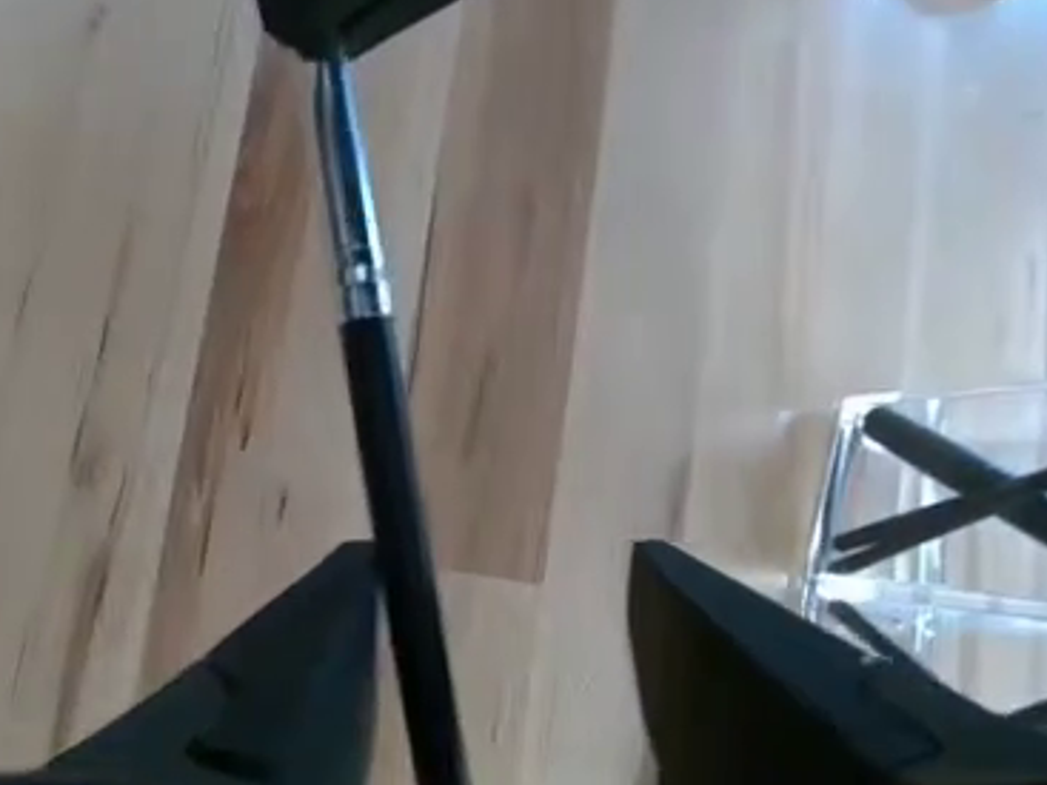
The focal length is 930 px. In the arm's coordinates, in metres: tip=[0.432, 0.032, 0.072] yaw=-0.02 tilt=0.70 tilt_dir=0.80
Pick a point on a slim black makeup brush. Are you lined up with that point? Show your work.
Slim black makeup brush: pixel (880, 540)
Where the gripper would land, going straight down: (278, 560)
Error right in the picture: about 0.172 m
Error up in the picture: about 0.004 m
Picture right, in the arm's axes = (cos(yaw), sin(yaw)) = (cos(-0.02), sin(-0.02)) = (1.000, -0.020)
Picture up, in the arm's axes = (-sin(yaw), cos(yaw)) = (0.020, 1.000)
Move = error right * picture right + error up * picture up = 0.172 * (1.000, -0.020) + 0.004 * (0.020, 1.000) = (0.172, 0.001) m
Target = tip + move = (0.432, 0.032) + (0.172, 0.001) = (0.604, 0.033) m
Distance to move = sqrt(0.172^2 + 0.001^2) = 0.172 m
Lined up (within 0.02 m)? 0.172 >= 0.02, so no
